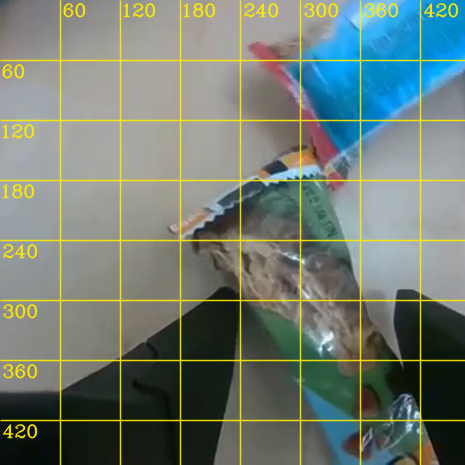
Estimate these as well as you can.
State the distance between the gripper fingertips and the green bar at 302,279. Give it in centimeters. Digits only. 2.1
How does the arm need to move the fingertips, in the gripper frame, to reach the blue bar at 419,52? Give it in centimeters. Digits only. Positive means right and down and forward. [2.4, -6.2, 1.8]
